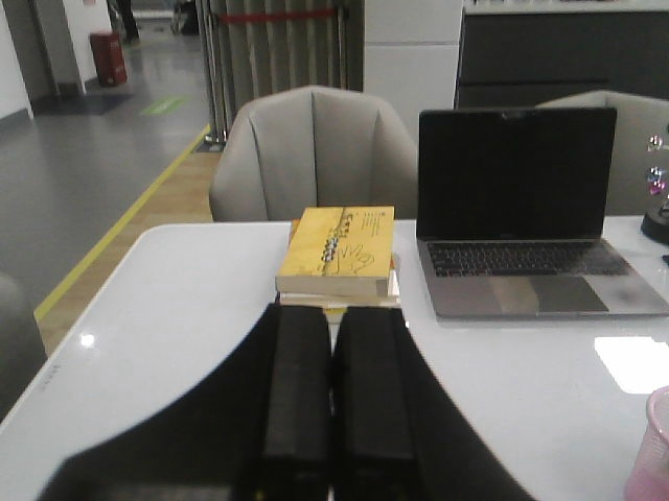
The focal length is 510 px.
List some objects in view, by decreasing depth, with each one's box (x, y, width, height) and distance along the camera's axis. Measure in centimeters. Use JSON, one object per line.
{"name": "beige armchair", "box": [209, 86, 208, 135], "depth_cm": 115.4}
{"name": "beige armchair", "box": [539, 90, 130, 125], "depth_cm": 106.4}
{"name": "gray laptop", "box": [416, 108, 253, 209], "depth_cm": 82.9}
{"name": "beige armchair", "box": [0, 273, 46, 148], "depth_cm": 74.9}
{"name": "yellow book", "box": [276, 206, 118, 90], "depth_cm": 69.8}

